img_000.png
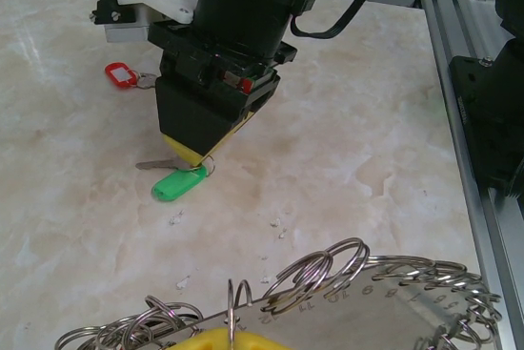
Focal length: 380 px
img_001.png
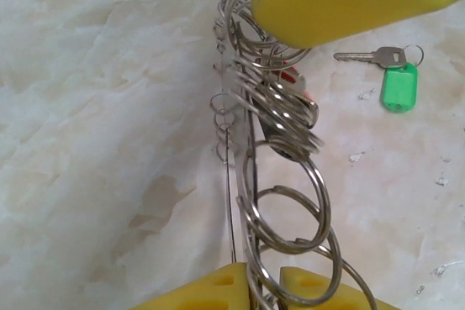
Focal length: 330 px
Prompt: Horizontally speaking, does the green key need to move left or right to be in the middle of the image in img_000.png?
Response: Right

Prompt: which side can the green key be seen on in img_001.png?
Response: Right

